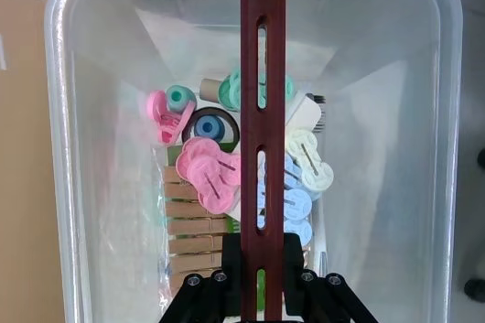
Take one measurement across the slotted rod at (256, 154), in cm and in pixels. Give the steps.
True size: about 1.9 cm
Edge pixels: (241, 154), (284, 154)
Size in the image = 284 - 241 = 43 px
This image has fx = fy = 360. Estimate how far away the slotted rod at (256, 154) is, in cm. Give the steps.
Distance = focal length * true size / size in the image = 360 * 1.9 / 43 = 15.9 cm
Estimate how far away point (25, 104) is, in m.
0.411
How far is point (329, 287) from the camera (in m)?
0.149
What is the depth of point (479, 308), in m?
1.099
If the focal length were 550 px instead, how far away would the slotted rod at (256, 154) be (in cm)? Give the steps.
Distance = focal length * true size / size in the image = 550 * 1.9 / 43 = 24.3 cm
